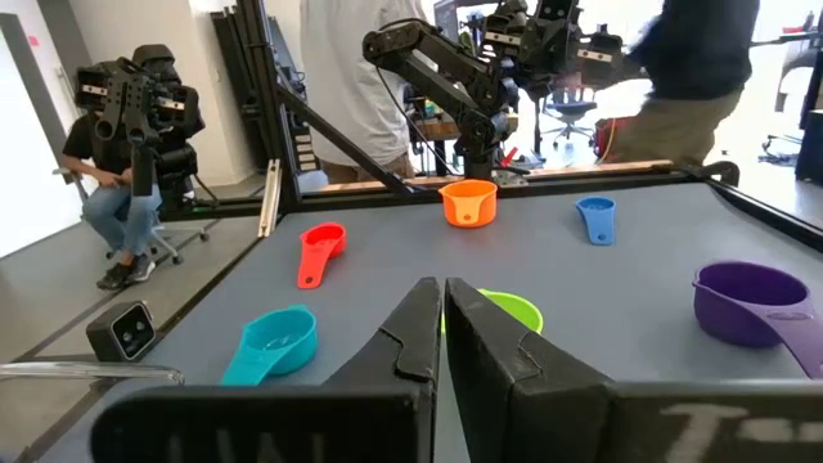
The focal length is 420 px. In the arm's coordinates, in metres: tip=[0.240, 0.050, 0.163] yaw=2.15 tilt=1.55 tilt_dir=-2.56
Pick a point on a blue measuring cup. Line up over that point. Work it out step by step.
Blue measuring cup: pixel (273, 353)
Going straight down, the gripper lands: below the image
Error right in the image: about -0.148 m
Error up in the image: about 0.202 m
Image right, in the arm's axes = (cos(yaw), sin(yaw)) = (cos(2.15), sin(2.15)) = (-0.547, 0.837)
Image up, in the arm's axes = (-sin(yaw), cos(yaw)) = (-0.837, -0.547)
Move = error right * image right + error up * image up = -0.148 * (-0.547, 0.837) + 0.202 * (-0.837, -0.547) = (-0.088, -0.234) m
Target = tip + move = (0.240, 0.050) + (-0.088, -0.234) = (0.152, -0.184) m
Distance to move = sqrt((-0.088)^2 + (-0.234)^2) = 0.250 m
Lined up before moving (within 0.02 m)? 0.250 >= 0.02, so no
